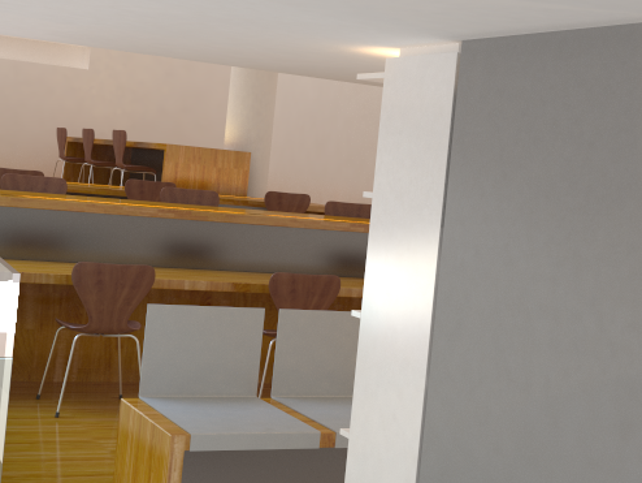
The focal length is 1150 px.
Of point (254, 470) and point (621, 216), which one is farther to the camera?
point (254, 470)

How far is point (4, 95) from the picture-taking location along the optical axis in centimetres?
1232

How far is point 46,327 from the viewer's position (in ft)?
19.2

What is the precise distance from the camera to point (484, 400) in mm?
2644

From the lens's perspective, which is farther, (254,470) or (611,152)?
(254,470)

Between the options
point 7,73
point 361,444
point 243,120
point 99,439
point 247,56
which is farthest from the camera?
point 7,73

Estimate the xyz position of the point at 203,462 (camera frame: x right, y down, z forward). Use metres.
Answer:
(-0.43, 0.80, 4.22)

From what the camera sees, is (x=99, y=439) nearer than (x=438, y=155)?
No

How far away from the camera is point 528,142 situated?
255 centimetres

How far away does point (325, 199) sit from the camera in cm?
1230

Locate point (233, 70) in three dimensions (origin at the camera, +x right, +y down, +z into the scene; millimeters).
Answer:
(-789, -1531, 10271)

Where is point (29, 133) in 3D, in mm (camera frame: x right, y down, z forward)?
(-3193, -1179, 12482)

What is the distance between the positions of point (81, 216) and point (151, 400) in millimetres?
2066

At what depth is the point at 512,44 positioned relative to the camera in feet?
8.58

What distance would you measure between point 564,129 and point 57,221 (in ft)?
12.8

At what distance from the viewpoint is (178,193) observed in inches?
279

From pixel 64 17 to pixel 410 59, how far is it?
0.96 metres

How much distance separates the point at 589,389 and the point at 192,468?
2.18m

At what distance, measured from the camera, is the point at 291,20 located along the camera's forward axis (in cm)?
272

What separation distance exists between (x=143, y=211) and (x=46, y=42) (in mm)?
7263

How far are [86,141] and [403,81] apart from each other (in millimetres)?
8060

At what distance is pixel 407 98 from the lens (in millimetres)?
3011

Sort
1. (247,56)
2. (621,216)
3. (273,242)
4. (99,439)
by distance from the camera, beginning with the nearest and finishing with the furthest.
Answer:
(621,216) < (247,56) < (99,439) < (273,242)
